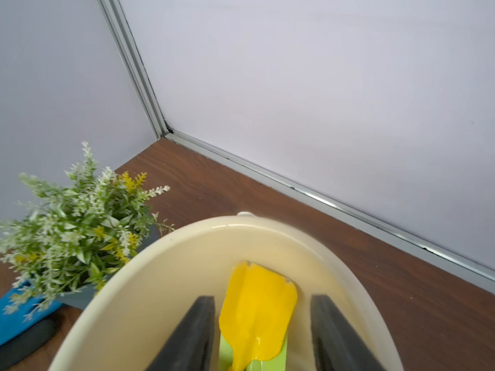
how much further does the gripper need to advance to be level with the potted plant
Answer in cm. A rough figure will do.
11 cm.
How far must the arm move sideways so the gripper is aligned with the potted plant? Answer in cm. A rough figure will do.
17 cm left.
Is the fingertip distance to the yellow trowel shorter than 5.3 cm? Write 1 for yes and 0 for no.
0
